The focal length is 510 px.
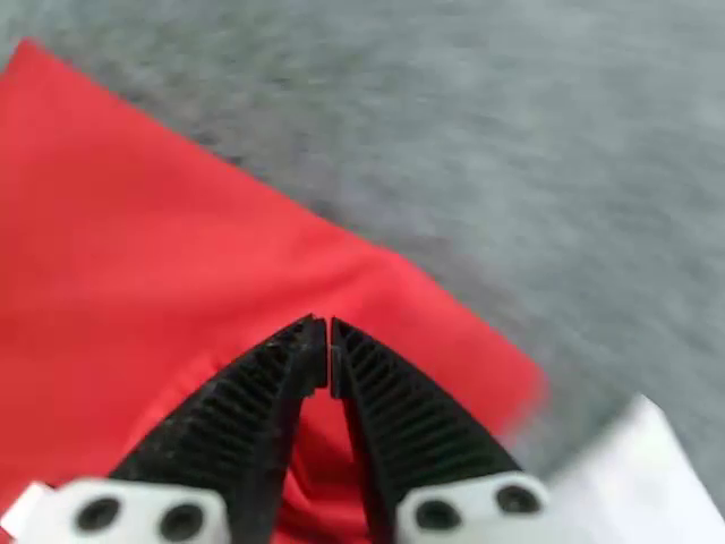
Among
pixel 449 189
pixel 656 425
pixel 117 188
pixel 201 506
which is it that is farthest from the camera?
pixel 656 425

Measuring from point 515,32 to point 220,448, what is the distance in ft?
0.526

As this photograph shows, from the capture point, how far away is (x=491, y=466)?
0.085 m

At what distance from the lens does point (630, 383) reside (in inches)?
8.30

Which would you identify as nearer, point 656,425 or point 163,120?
point 163,120

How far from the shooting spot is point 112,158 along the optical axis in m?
0.159

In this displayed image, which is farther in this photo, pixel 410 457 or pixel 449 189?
pixel 449 189

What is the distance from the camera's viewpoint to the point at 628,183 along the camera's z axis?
0.631 ft

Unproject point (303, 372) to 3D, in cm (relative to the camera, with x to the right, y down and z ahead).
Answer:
(-1.2, 2.4, 11.6)

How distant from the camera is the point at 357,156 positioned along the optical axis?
0.175 m

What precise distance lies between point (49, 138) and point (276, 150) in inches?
2.71

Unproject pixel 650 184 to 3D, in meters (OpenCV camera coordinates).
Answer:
(0.110, -0.030, 0.194)

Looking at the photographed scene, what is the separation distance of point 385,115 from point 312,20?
0.037 meters

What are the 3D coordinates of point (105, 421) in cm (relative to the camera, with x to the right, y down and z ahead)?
(-8.3, 5.2, 17.1)

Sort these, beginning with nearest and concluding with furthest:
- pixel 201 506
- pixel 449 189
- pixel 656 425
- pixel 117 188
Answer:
pixel 201 506, pixel 117 188, pixel 449 189, pixel 656 425

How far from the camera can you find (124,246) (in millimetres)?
163

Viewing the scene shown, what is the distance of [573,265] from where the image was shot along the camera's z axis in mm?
196

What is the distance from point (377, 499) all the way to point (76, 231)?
0.128m

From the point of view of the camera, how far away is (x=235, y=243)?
16.7 cm

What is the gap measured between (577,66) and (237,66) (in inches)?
4.58

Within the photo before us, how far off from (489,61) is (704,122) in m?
0.087

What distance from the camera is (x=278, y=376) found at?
0.362 ft

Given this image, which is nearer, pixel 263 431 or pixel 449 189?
pixel 263 431
